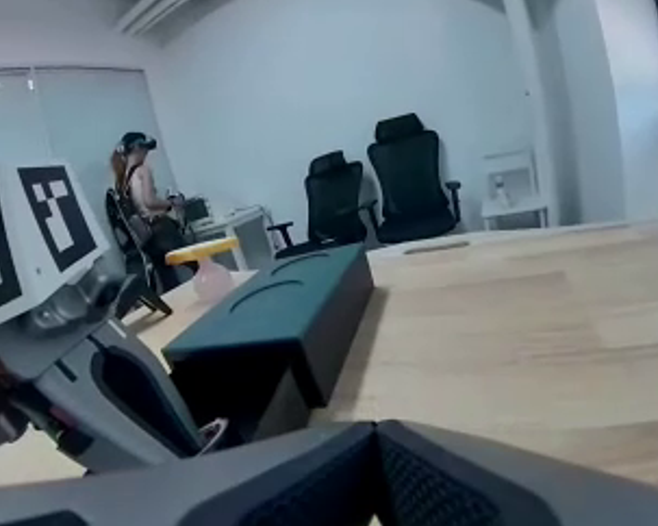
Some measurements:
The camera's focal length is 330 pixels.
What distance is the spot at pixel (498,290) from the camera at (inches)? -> approximately 13.4 in
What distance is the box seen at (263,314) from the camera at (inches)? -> approximately 11.8 in
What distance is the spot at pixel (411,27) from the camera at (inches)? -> approximately 78.8 in
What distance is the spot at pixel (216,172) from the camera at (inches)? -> approximately 120.1 in
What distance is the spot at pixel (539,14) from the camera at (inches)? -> approximately 58.5 in
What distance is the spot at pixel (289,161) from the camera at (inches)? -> approximately 107.4 in
